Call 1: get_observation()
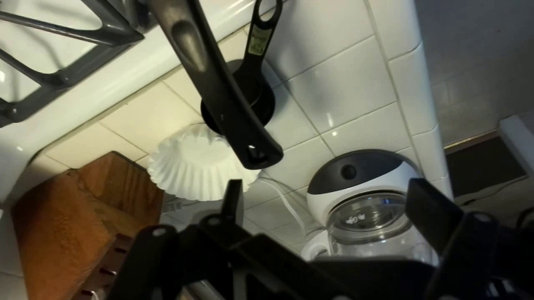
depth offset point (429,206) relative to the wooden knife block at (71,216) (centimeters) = -24.5
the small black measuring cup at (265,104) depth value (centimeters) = 32.2
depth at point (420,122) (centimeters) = 42.8
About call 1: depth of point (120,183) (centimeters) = 40.3
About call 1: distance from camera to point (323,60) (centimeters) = 33.4
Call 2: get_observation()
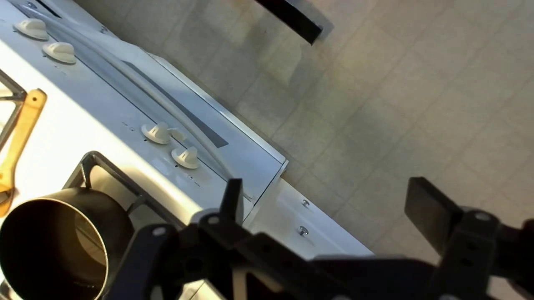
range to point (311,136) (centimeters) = 137.5
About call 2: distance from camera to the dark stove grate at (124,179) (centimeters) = 53.4
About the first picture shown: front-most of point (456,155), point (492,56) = point (492,56)
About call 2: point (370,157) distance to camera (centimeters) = 134.9
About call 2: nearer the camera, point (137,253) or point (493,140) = point (137,253)
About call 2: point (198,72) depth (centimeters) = 142.3
